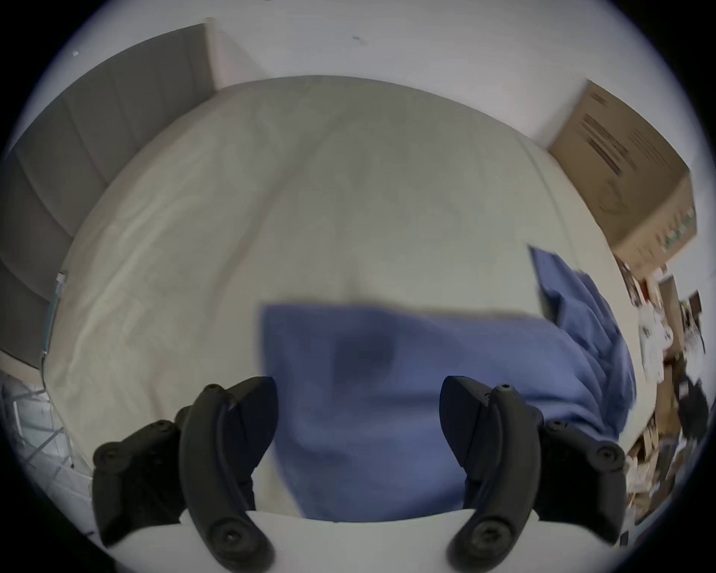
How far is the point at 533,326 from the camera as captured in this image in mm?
184

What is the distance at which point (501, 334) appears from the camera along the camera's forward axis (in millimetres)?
177

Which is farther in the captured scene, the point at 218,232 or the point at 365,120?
the point at 365,120

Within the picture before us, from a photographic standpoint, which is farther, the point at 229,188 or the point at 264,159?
the point at 264,159

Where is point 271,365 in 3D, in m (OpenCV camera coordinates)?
(-0.065, 0.059, 0.144)

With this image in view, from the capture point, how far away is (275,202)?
21.0 cm

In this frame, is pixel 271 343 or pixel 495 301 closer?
pixel 271 343

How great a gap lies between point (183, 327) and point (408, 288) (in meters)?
0.20

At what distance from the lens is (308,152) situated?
257 millimetres

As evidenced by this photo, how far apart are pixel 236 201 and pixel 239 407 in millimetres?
223

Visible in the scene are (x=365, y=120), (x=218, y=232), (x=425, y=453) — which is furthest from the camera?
(x=365, y=120)

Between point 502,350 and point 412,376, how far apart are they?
10.0 centimetres

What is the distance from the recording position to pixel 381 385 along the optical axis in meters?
0.15

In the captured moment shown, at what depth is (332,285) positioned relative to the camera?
178 mm

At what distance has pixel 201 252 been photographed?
0.18 metres

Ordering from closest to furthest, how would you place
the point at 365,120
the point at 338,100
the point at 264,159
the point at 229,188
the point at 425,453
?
the point at 425,453, the point at 229,188, the point at 264,159, the point at 365,120, the point at 338,100

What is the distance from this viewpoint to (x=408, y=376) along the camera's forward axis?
152 mm

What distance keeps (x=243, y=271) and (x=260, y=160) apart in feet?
0.58

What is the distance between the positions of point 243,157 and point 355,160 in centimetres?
16.6

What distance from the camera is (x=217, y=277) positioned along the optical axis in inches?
6.61

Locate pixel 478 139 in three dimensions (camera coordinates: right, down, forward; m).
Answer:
(0.289, -0.355, 0.379)

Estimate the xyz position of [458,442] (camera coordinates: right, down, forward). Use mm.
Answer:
(47, 72, 75)

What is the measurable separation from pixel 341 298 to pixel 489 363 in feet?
0.48
